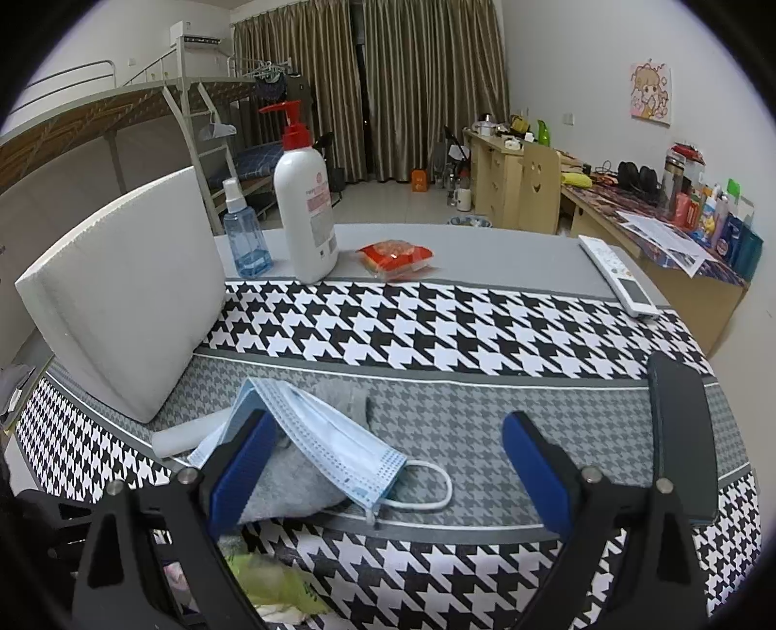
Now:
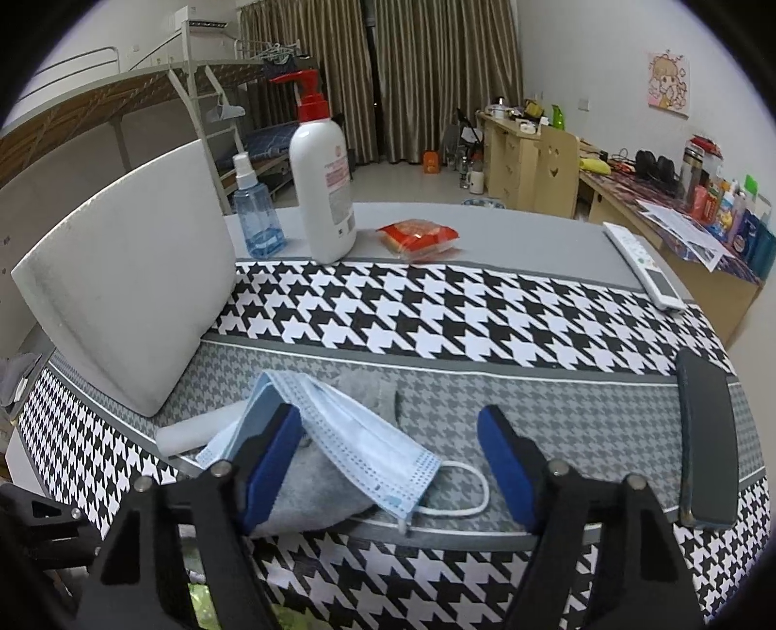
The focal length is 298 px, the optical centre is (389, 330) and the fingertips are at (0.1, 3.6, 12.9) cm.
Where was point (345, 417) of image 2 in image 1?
[321, 420]
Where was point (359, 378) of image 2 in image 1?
[334, 387]
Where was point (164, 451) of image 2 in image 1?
[159, 453]
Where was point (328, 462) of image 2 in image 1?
[305, 460]
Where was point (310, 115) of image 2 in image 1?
[293, 143]
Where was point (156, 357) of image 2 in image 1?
[153, 367]
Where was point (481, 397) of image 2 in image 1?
[447, 403]
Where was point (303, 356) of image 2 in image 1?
[286, 368]
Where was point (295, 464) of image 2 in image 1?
[277, 463]
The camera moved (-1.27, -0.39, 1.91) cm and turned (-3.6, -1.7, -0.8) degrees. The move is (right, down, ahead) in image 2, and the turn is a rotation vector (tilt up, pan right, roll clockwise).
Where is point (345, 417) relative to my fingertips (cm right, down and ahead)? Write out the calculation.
Same point in image 1: (321, 420)
Lens distortion: small
Corrected for the turn = (321, 420) rotated by (3.6, 1.7, 0.8) degrees = (330, 399)
Shift in y = 399 − 417 = -18 px
Pixels from centre = 399 − 330 = 69 px
Depth = (focal length × move down − pixels from centre × move ahead) / shift = (298 × (-0.39) − 69 × 1.91) / (-18) = (-116.22 − 131.79) / (-18) = -248.01 / (-18) = 13.8 cm
Right of the camera ≈ -2.1 cm
Down from the camera ≈ 4.2 cm
Offset = (right, down, depth) − fingertips = (-2.1, 4.2, 13.8) − (0.1, 3.6, 12.9) = (-2.2, 0.6, 0.9) cm
Is that point where the fingertips would close? maybe
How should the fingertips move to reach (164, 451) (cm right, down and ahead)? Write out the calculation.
Same point in image 1: (159, 453)
Lens distortion: too large to triangulate
Estimated depth ≈ 14.3 cm
Right of the camera ≈ -14.9 cm
Down from the camera ≈ 8.0 cm
Offset = (right, down, depth) − fingertips = (-14.9, 8.0, 14.3) − (0.1, 3.6, 12.9) = (-15.0, 4.4, 1.4) cm
Is that point where the fingertips would close? no
